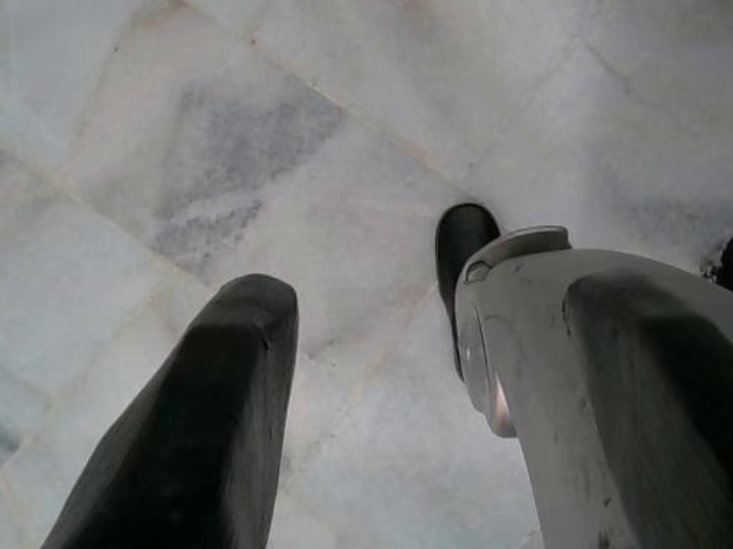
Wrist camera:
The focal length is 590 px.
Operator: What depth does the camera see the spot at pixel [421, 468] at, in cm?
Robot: Maybe 67.5 cm.
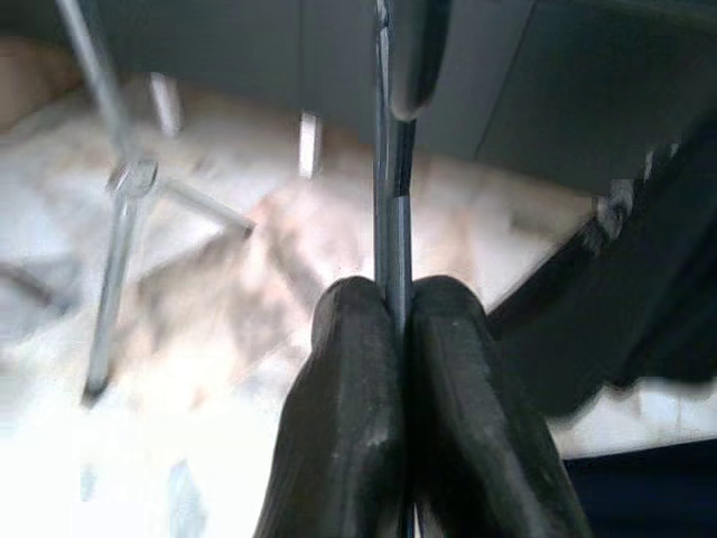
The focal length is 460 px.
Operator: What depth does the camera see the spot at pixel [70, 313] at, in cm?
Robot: Maybe 84.8 cm.
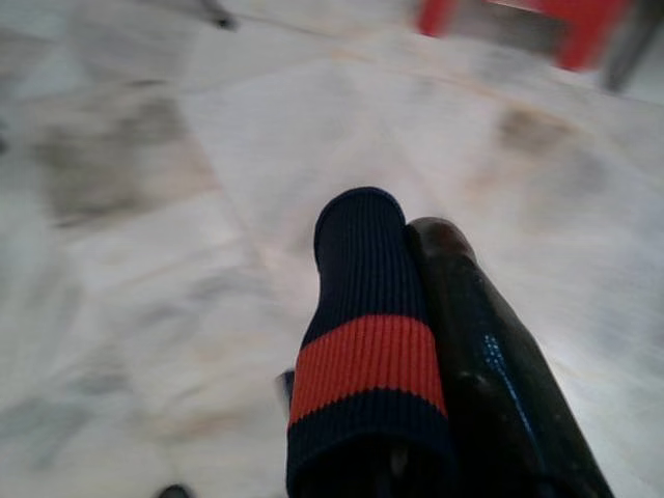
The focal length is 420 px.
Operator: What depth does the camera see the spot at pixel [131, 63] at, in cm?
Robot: Maybe 90.9 cm.
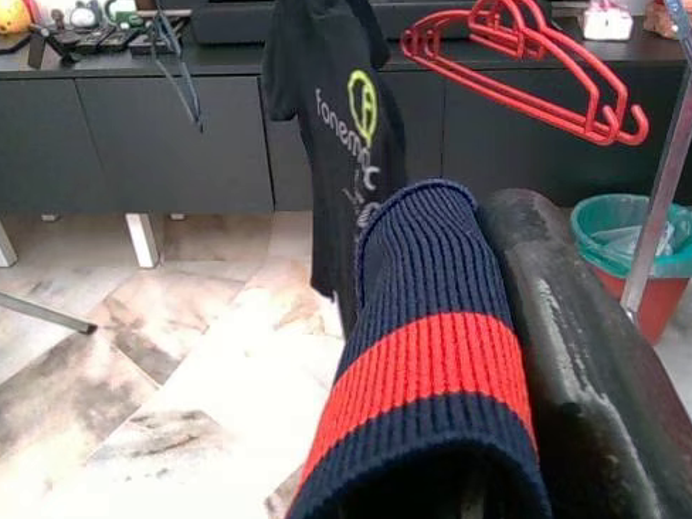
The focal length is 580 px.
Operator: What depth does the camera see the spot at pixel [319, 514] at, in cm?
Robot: Maybe 7.4 cm.
